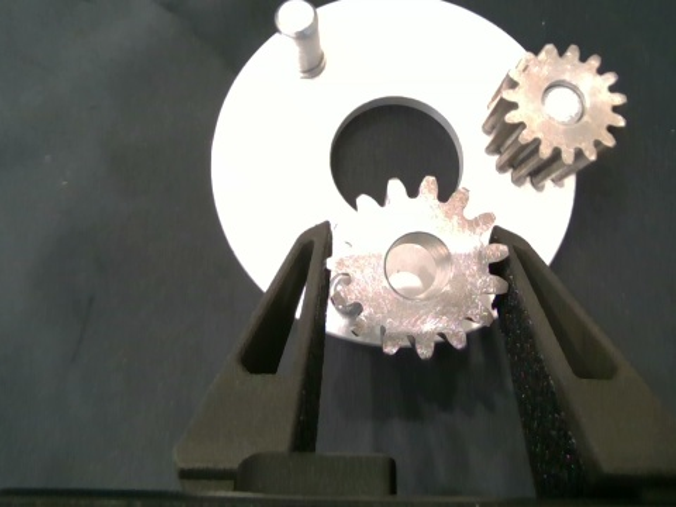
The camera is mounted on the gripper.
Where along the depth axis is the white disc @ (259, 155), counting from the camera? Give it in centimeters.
17.2 centimeters
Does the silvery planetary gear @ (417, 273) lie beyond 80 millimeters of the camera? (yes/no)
yes
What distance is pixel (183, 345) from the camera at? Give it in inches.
6.7 inches
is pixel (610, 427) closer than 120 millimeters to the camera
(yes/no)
yes
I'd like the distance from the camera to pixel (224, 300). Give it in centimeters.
17.1 centimeters
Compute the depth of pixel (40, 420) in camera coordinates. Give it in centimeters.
16.7 centimeters
